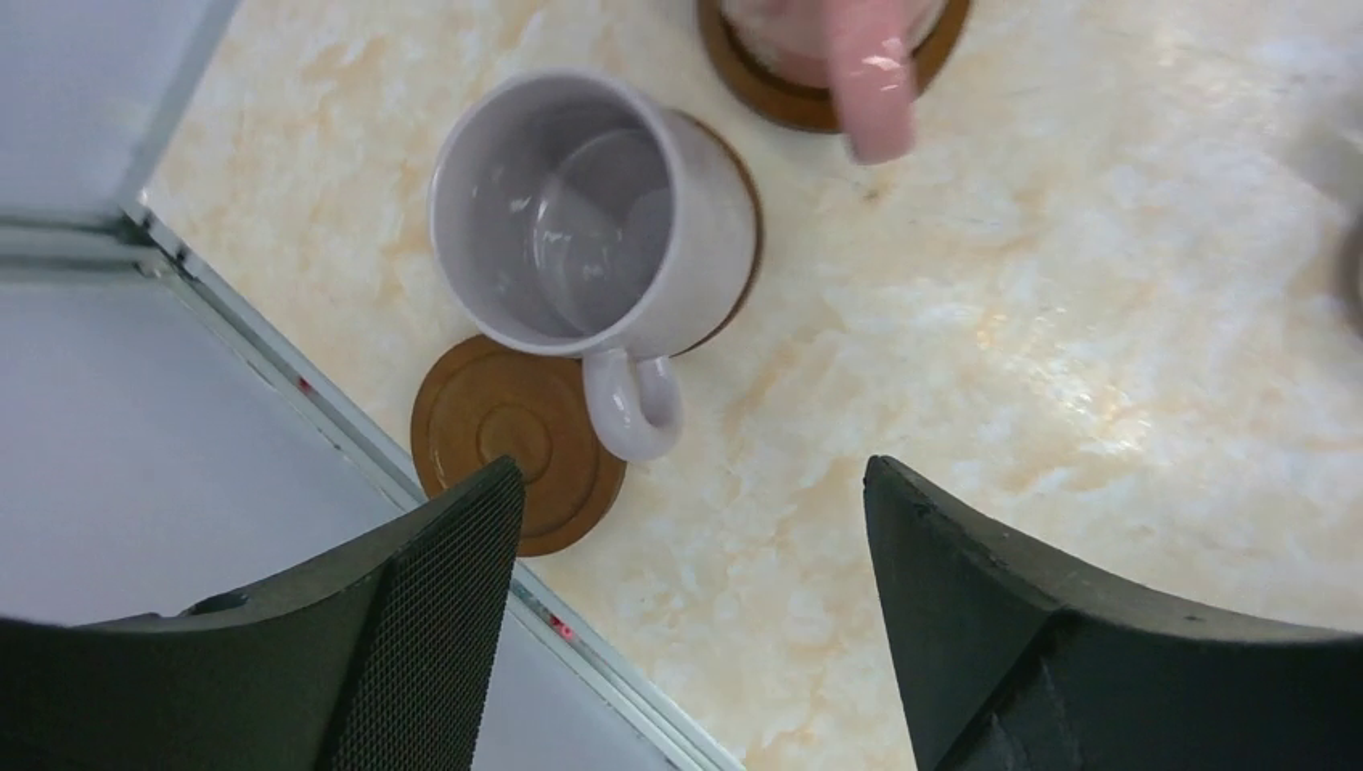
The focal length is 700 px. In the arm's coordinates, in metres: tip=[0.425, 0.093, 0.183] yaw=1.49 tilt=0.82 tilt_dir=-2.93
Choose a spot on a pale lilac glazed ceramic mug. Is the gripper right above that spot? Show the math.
Pale lilac glazed ceramic mug: at (593, 209)
Going straight down, the gripper lands at: (804, 395)
Offset right in the picture ≈ -0.092 m
Offset up in the picture ≈ 0.081 m
Picture right, in the arm's axes = (cos(yaw), sin(yaw)) = (cos(1.49), sin(1.49)) = (0.081, 0.997)
Picture up, in the arm's axes = (-sin(yaw), cos(yaw)) = (-0.997, 0.081)
Move = offset right × picture right + offset up × picture up = -0.092 × (0.081, 0.997) + 0.081 × (-0.997, 0.081) = (-0.088, -0.085) m
New position = tip + move = (0.425, 0.093) + (-0.088, -0.085) = (0.337, 0.008) m
Length of the move = √((-0.088)² + (-0.085)²) = 0.122 m
Lined up (within 0.02 m)? 0.122 ≥ 0.02, so no
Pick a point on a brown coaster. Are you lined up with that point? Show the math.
Brown coaster: at (499, 405)
Going straight down, the gripper lands at: (804, 395)
Offset right in the picture ≈ -0.143 m
Offset up in the picture ≈ -0.008 m
Picture right, in the arm's axes = (cos(yaw), sin(yaw)) = (cos(1.49), sin(1.49)) = (0.081, 0.997)
Picture up, in the arm's axes = (-sin(yaw), cos(yaw)) = (-0.997, 0.081)
Move = offset right × picture right + offset up × picture up = -0.143 × (0.081, 0.997) + (-0.008) × (-0.997, 0.081) = (-0.004, -0.143) m
New position = tip + move = (0.425, 0.093) + (-0.004, -0.143) = (0.421, -0.050) m
Length of the move = √((-0.004)² + (-0.143)²) = 0.143 m
Lined up (within 0.02 m)? 0.143 ≥ 0.02, so no
